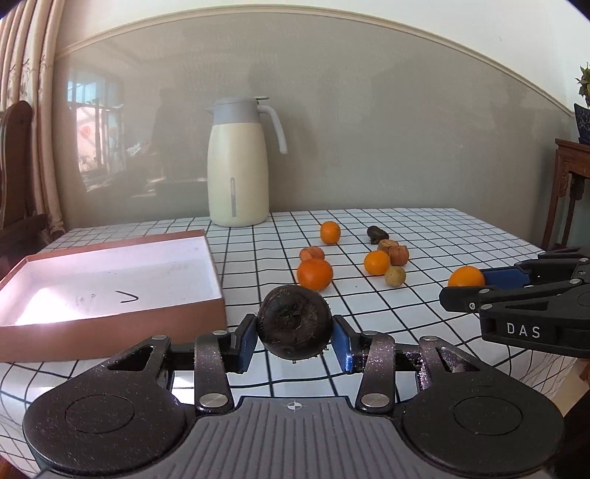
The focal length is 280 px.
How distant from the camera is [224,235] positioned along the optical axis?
52.4 centimetres

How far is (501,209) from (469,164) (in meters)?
0.260

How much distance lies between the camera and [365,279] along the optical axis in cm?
36.0

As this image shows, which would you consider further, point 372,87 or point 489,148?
point 489,148

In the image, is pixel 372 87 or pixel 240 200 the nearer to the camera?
pixel 240 200

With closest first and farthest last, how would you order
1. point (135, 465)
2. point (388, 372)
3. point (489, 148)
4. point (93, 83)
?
point (135, 465)
point (388, 372)
point (93, 83)
point (489, 148)

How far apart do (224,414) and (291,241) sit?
44.3 cm

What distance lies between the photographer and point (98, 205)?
616 mm

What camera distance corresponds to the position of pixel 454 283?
189 mm

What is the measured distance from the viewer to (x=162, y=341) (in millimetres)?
91

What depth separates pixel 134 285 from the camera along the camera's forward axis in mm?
326

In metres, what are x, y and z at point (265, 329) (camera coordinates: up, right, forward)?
(-0.039, -0.015, 0.139)

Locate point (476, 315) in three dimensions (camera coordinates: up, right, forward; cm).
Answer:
(-7.1, 21.0, 26.5)

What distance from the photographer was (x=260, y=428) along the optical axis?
52mm

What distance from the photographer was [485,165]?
75.5 centimetres

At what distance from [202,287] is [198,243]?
9.8cm

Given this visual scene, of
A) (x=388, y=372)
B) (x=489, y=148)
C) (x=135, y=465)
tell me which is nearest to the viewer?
(x=135, y=465)

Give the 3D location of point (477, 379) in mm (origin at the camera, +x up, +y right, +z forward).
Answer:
(-36, 52, 60)

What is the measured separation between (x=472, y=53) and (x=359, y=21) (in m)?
0.433

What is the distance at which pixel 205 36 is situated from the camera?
50.8cm

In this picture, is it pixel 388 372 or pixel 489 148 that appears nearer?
pixel 388 372

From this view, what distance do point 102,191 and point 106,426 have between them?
771 mm

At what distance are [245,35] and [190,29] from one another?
15.1cm
